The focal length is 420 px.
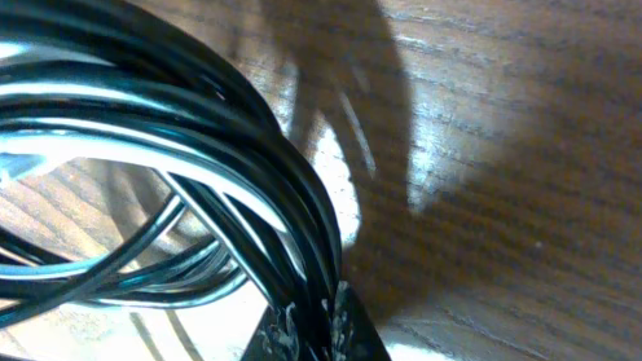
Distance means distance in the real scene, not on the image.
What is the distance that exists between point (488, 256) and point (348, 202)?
2.9cm

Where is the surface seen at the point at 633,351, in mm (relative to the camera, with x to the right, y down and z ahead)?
(54, 30, 74)

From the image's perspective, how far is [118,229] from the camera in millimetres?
123

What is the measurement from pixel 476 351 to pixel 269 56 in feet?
0.24

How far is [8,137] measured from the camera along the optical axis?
67mm

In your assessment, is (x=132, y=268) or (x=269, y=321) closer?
(x=269, y=321)

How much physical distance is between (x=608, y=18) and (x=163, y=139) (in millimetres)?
71

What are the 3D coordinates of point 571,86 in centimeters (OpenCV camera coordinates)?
(3.9, -1.5, 6.7)

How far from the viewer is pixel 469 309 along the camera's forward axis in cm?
8.4

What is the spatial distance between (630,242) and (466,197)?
1.03 inches

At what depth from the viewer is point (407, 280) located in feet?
0.29

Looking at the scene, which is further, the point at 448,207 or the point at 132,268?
the point at 132,268

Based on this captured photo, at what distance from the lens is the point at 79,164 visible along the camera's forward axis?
0.12 meters

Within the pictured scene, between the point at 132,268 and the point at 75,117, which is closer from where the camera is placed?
the point at 75,117

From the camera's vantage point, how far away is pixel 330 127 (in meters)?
0.09

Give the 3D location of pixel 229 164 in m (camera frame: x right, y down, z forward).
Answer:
(-0.016, -0.003, 0.072)

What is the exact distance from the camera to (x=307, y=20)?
0.08m

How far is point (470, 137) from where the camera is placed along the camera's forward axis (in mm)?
76

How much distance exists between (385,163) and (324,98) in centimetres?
1.8

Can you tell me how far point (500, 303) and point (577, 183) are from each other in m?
0.03

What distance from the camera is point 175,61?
0.231 ft
